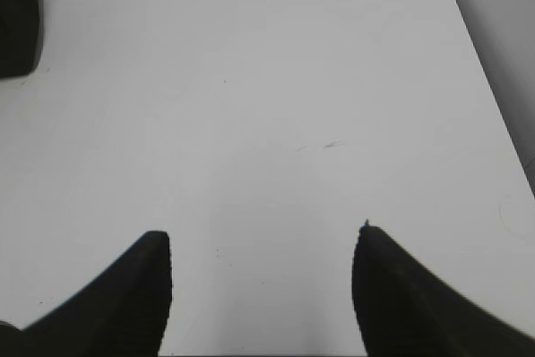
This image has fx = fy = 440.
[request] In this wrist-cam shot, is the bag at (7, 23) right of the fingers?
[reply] No
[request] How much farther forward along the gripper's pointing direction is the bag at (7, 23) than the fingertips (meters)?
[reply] The bag at (7, 23) is 0.254 m ahead.
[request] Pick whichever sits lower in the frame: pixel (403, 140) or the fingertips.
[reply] In the frame, the fingertips appear lower than pixel (403, 140).
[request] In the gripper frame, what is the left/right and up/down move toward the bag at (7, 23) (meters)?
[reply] The gripper should go 0.188 m left and 0.038 m up.
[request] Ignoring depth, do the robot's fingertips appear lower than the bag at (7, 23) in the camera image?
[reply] Yes.
